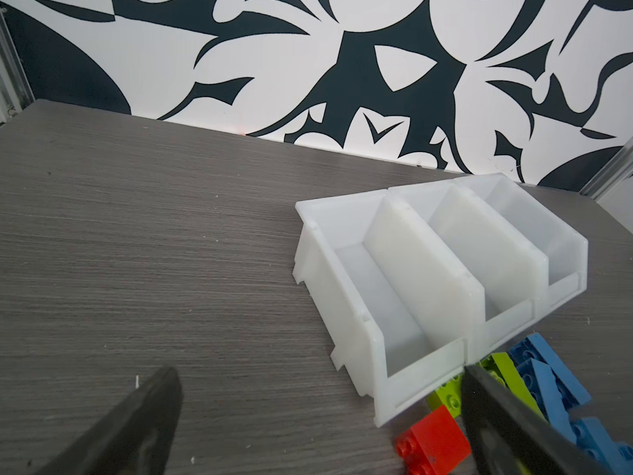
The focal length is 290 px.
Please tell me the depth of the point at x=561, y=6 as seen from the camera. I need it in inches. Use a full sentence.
Relative to the camera, the point at x=561, y=6 sits at a depth of 18.0 in.

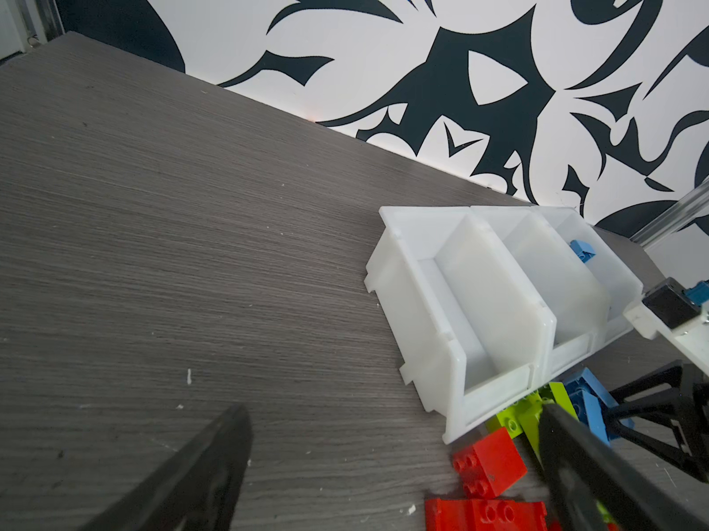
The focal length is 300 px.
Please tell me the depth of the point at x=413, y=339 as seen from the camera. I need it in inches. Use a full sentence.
Relative to the camera, the point at x=413, y=339 sits at a depth of 10.0 in.

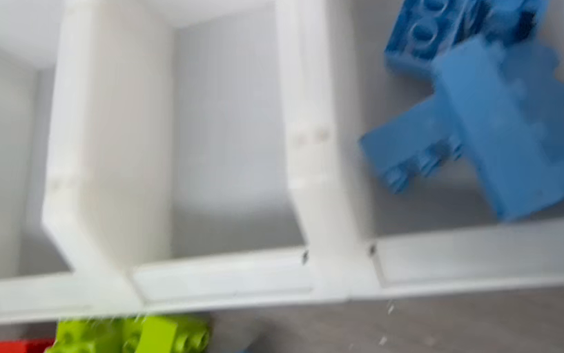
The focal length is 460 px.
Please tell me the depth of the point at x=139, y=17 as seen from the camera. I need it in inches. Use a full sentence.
Relative to the camera, the point at x=139, y=17 sits at a depth of 10.7 in.

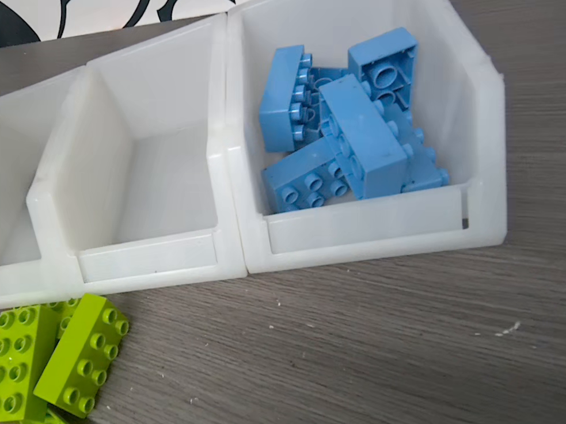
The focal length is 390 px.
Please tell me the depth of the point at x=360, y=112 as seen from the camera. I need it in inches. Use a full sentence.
Relative to the camera, the point at x=360, y=112 sits at a depth of 8.7 in.

